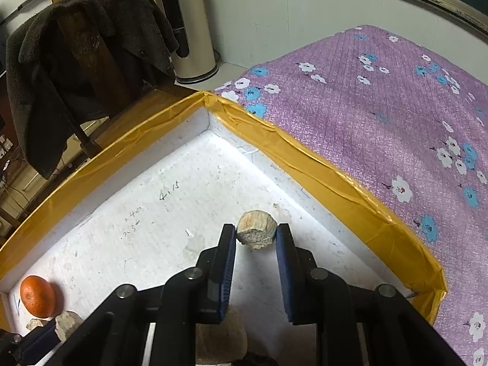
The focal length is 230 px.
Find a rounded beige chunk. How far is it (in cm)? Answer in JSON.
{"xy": [257, 226], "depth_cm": 11.6}
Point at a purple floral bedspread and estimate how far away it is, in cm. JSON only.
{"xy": [441, 148], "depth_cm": 17.7}
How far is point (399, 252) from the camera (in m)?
0.102
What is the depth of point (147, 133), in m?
0.152
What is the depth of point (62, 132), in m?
0.547
